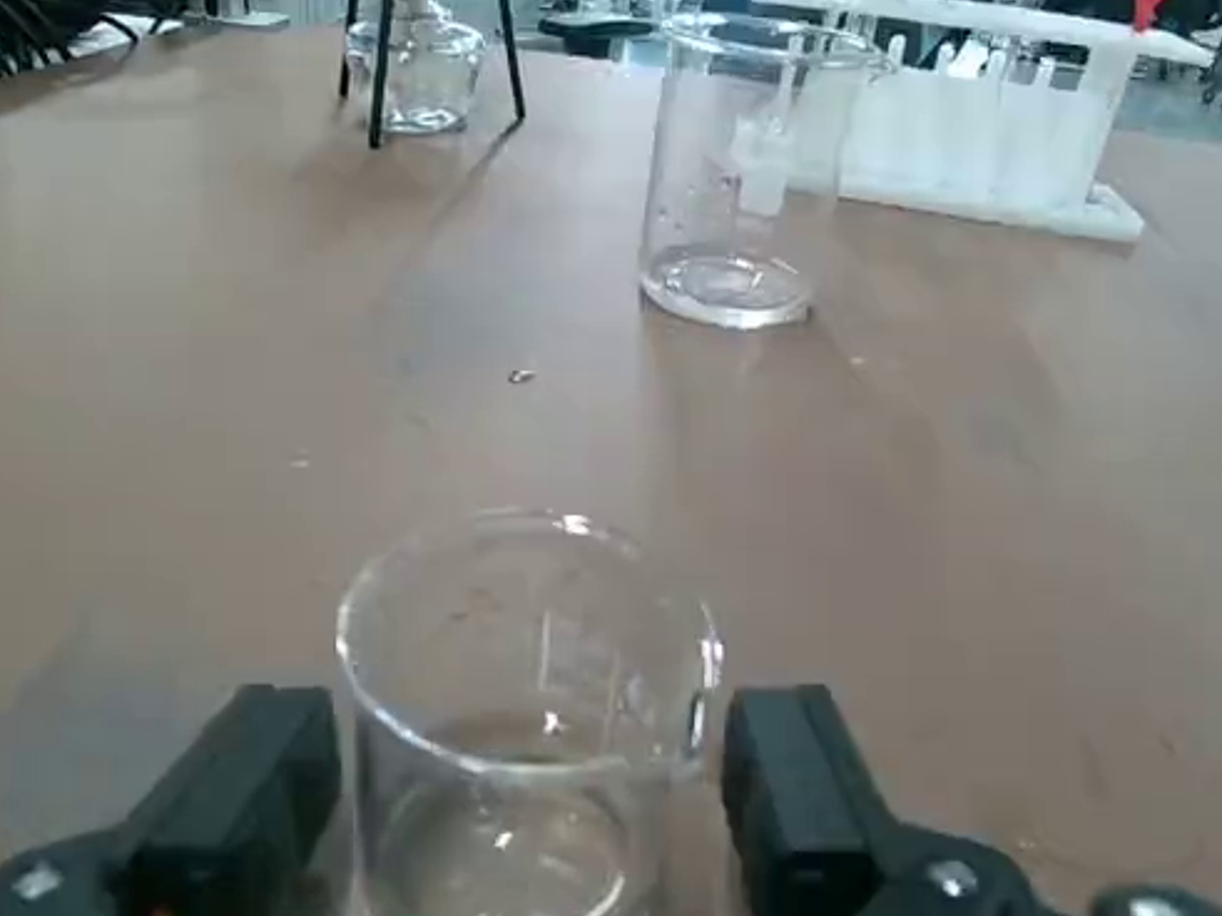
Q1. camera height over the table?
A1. 14.4 centimetres.

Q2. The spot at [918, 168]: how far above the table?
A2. 1.9 centimetres.

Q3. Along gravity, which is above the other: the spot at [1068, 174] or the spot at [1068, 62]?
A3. The spot at [1068, 62].

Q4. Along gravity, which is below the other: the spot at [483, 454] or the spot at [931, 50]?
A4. The spot at [483, 454].

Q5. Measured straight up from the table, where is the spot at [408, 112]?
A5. 1.5 centimetres.

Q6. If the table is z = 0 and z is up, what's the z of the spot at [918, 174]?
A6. 1.6 centimetres.

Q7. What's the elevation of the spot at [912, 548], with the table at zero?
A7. 0.0 centimetres.

